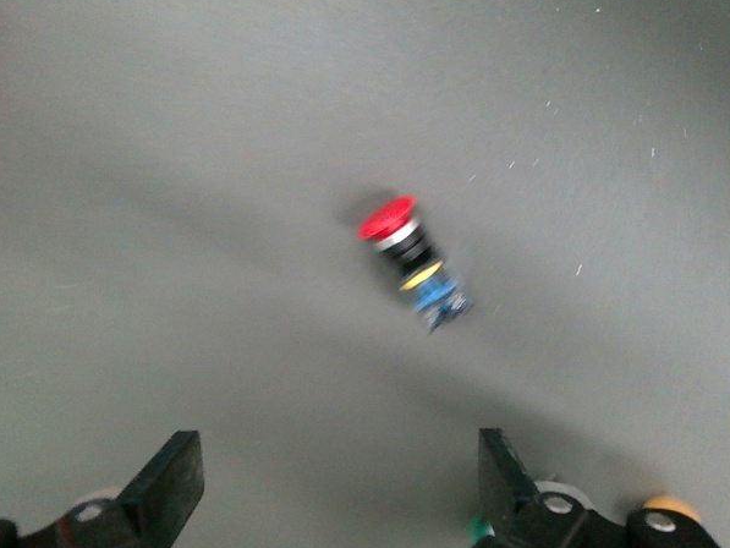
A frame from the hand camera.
How much distance separates the camera from the point at (87, 507)? No need to be exact.
Its depth is about 11 centimeters.
whats closer to the camera the point at (479, 196) or the point at (462, 414)
The nearer one is the point at (479, 196).
distance the point at (479, 196) and the point at (462, 414)
No need to be exact.
About 16 centimeters, straight-line.
